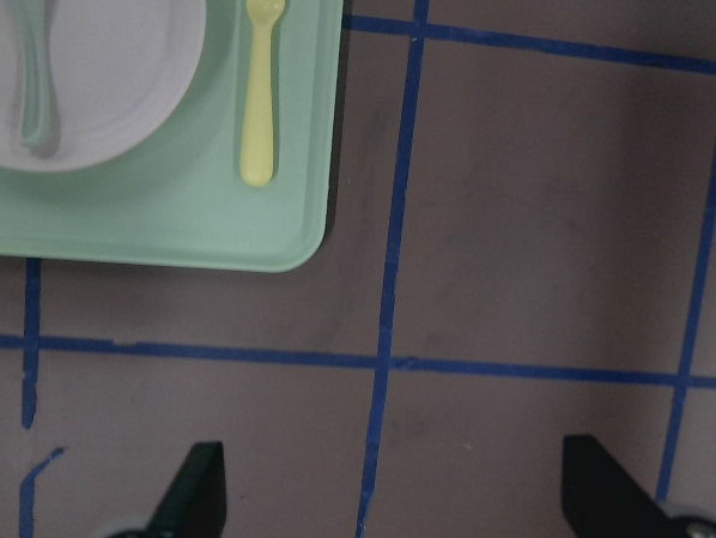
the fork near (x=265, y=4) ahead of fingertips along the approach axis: 22.3 centimetres.
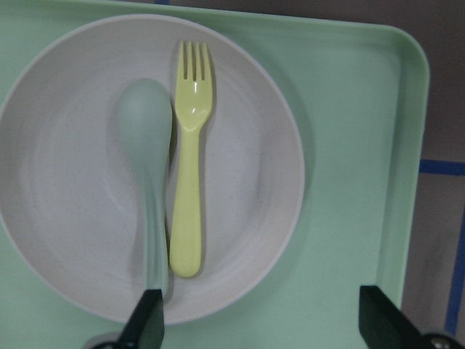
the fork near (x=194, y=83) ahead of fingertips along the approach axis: 7.8 centimetres.
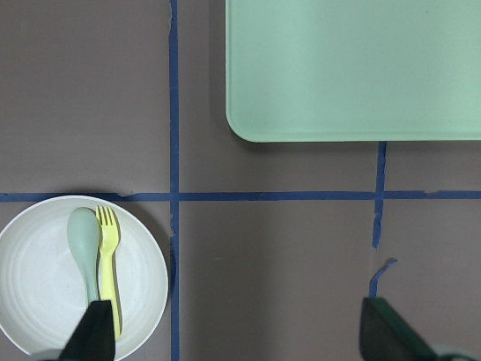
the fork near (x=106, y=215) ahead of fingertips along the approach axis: 29.6 centimetres.
